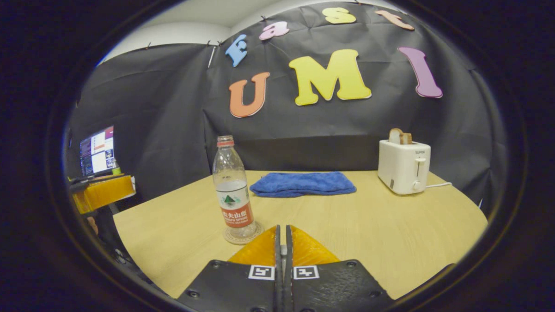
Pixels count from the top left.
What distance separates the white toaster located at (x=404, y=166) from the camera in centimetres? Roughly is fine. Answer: 31 centimeters.
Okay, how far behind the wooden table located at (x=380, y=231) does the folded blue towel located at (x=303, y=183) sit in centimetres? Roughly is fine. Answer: 29 centimeters.
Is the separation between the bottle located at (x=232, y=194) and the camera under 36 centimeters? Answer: Yes.
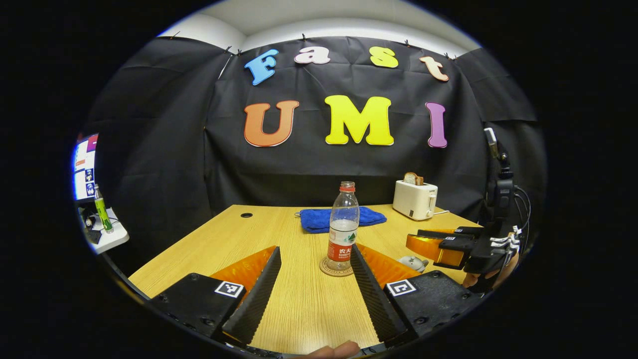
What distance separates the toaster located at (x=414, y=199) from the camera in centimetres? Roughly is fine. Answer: 54 centimeters.
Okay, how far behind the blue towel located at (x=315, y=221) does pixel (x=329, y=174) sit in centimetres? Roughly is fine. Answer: 20 centimeters.
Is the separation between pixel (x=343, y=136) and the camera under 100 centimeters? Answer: Yes.
